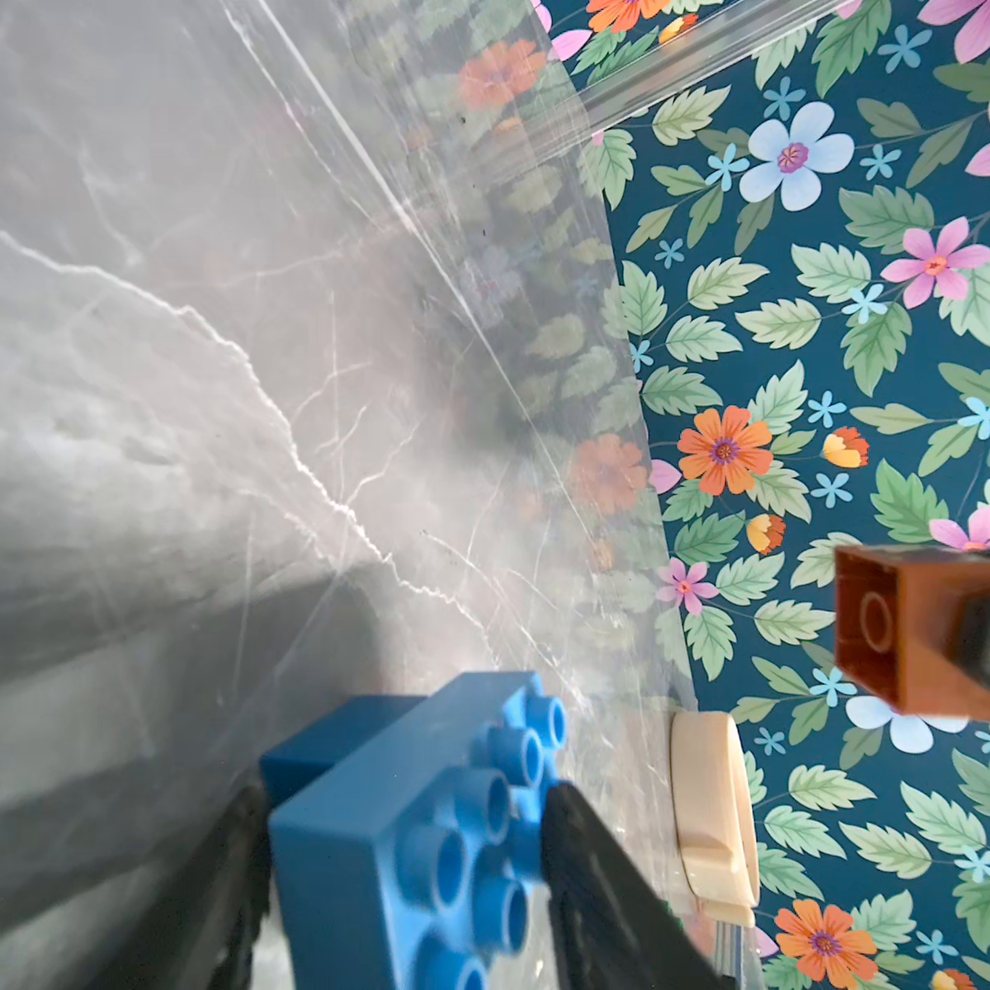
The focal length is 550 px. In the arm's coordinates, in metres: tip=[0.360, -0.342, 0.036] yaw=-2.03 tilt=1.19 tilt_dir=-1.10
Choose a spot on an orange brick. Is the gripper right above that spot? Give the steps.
Orange brick: at (908, 634)
Where the gripper would land: (413, 811)
Gap right in the picture ≈ 0.077 m
Gap up in the picture ≈ 0.030 m
Picture right, in the arm's axes = (cos(yaw), sin(yaw)) = (cos(-2.03), sin(-2.03)) = (-0.443, -0.896)
Picture up, in the arm's axes = (-sin(yaw), cos(yaw)) = (0.896, -0.443)
Move = gap right × picture right + gap up × picture up = 0.077 × (-0.443, -0.896) + 0.030 × (0.896, -0.443) = (-0.007, -0.082) m
Target = tip + move = (0.360, -0.342) + (-0.007, -0.082) = (0.353, -0.424) m
Distance to move = √((-0.007)² + (-0.082)²) = 0.082 m
Lined up (within 0.02 m)? 0.082 ≥ 0.02, so no
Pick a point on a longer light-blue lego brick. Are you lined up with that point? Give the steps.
Longer light-blue lego brick: at (401, 840)
Where the gripper would land: (413, 811)
Gap right in the picture ≈ -0.027 m
Gap up in the picture ≈ 0.000 m
Picture right, in the arm's axes = (cos(yaw), sin(yaw)) = (cos(-2.03), sin(-2.03)) = (-0.443, -0.896)
Picture up, in the arm's axes = (-sin(yaw), cos(yaw)) = (0.896, -0.443)
Move = gap right × picture right + gap up × picture up = -0.027 × (-0.443, -0.896) + 0.000 × (0.896, -0.443) = (0.012, 0.024) m
Target = tip + move = (0.360, -0.342) + (0.012, 0.024) = (0.372, -0.318) m
Distance to move = √(0.012² + 0.024²) = 0.027 m
Lined up (within 0.02 m)? 0.027 ≥ 0.02, so no
